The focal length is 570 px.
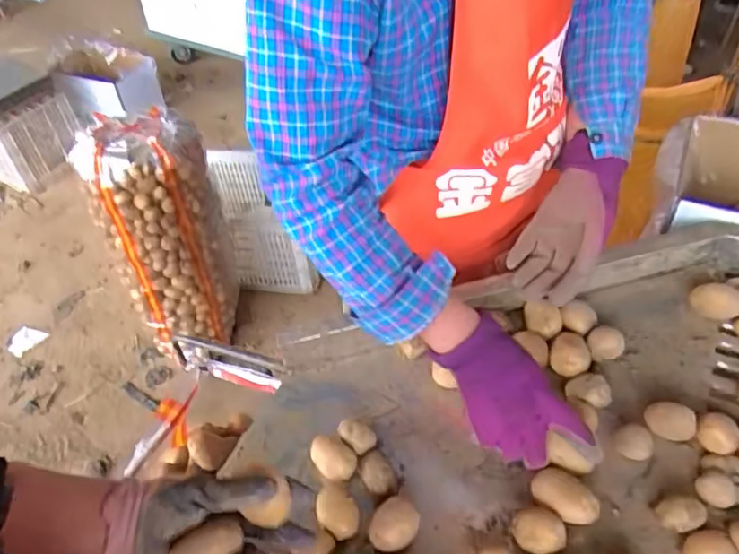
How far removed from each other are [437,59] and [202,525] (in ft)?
1.553

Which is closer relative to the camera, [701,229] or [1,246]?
[701,229]

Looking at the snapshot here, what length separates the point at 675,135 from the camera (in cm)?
91.0

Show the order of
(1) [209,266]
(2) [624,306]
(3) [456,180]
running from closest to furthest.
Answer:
(3) [456,180], (2) [624,306], (1) [209,266]

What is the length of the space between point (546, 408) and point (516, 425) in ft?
0.111

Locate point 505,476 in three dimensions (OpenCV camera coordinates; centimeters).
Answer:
(13.7, 20.2, 59.4)

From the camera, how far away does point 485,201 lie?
68.2 cm

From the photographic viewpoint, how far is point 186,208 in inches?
54.15

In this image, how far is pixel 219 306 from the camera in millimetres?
1611

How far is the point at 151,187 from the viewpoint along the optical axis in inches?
50.15

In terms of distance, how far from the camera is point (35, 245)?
214.8 cm

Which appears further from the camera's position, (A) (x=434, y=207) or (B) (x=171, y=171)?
(B) (x=171, y=171)

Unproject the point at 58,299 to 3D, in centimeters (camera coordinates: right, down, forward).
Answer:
(-109.7, 8.1, 195.1)

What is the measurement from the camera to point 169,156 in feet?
4.123

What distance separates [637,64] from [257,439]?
1.989 feet

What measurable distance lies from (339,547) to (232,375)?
0.976ft

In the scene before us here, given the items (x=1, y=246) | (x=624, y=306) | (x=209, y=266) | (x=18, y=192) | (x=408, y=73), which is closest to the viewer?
(x=408, y=73)

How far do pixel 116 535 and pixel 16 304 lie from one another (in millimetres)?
1835

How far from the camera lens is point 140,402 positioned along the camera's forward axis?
158.7 cm

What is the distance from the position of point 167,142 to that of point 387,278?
3.072ft

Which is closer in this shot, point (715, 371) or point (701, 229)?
point (715, 371)

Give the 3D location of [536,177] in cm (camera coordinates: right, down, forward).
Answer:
(19.7, -11.9, 69.7)

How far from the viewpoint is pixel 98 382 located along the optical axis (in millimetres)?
1629
